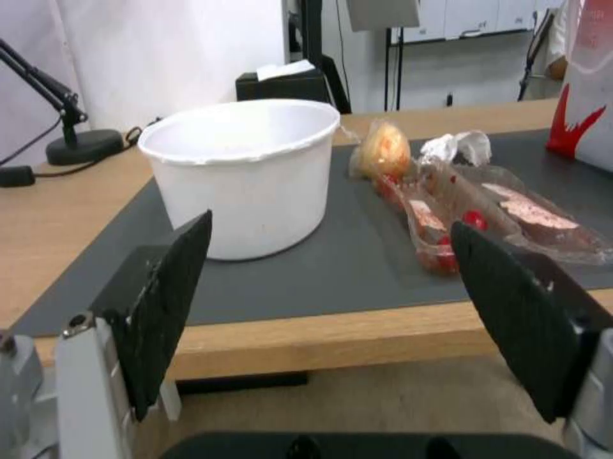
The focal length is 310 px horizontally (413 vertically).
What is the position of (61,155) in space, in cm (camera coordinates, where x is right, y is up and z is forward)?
(-49.6, 11.4, 62.3)

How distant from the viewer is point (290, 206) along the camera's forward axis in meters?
0.31

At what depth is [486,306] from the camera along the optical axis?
0.10 metres

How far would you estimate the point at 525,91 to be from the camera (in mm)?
2112

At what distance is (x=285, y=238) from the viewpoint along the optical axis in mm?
322

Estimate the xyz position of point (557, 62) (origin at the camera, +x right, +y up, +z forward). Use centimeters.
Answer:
(145.8, 73.0, 179.3)

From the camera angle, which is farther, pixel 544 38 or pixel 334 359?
pixel 544 38

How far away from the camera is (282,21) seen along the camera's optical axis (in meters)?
0.78

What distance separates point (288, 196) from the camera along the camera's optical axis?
0.30 meters

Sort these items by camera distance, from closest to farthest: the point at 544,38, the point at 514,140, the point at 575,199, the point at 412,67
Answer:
the point at 575,199 → the point at 514,140 → the point at 544,38 → the point at 412,67

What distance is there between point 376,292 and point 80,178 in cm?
56.4

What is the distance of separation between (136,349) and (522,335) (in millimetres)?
104

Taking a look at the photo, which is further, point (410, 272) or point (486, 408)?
point (486, 408)

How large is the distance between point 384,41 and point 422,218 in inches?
113.07

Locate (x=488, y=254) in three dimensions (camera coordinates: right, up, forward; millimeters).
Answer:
(59, -6, 100)

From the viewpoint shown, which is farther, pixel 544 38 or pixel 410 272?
pixel 544 38

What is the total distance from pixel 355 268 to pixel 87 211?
39.6 cm

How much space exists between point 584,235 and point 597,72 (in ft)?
0.65

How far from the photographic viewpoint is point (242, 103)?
1.505ft

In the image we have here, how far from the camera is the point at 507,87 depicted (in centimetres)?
303.7

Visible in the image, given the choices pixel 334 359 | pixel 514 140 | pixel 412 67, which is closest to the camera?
pixel 334 359

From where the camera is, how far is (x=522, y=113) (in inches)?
28.91

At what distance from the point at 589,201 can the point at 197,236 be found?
44.6 centimetres
